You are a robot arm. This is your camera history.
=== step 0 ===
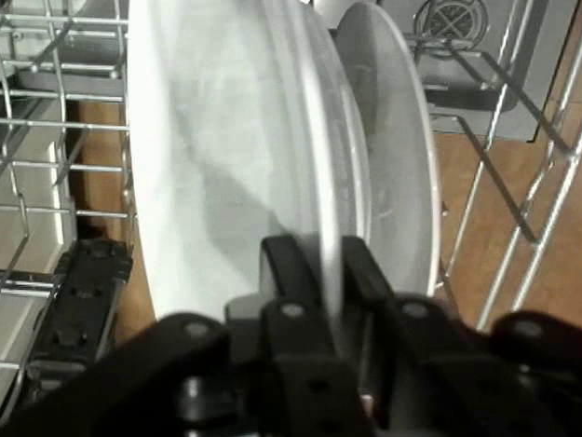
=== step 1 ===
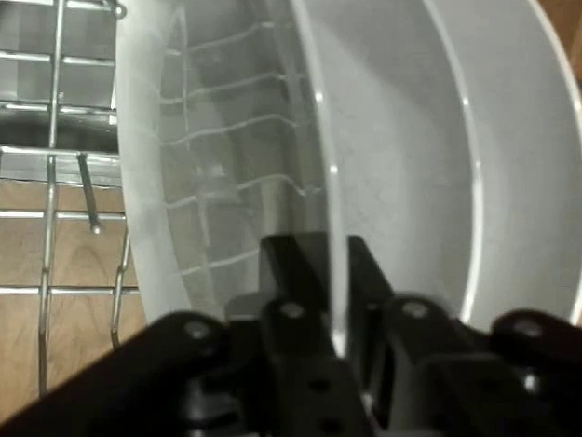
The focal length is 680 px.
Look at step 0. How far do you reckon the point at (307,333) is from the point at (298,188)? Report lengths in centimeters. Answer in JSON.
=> {"answer_cm": 4.7}
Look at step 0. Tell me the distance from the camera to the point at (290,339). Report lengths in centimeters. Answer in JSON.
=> {"answer_cm": 12.0}
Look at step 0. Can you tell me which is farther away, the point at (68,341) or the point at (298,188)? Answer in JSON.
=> {"answer": "point at (68,341)"}
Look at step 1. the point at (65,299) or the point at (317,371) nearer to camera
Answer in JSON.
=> {"answer": "point at (317,371)"}
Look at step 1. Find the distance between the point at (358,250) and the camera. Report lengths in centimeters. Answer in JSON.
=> {"answer_cm": 16.2}
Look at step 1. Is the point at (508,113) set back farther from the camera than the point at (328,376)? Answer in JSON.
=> {"answer": true}
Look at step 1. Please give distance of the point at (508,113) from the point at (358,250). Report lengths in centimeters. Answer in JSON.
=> {"answer_cm": 7.5}
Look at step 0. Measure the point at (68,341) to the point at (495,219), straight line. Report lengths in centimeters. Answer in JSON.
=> {"answer_cm": 96.5}
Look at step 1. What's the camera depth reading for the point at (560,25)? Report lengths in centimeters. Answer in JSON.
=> {"answer_cm": 107.1}
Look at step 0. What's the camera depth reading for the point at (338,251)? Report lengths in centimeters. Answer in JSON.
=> {"answer_cm": 14.9}
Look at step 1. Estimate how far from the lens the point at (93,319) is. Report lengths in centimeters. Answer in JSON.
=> {"answer_cm": 109.4}
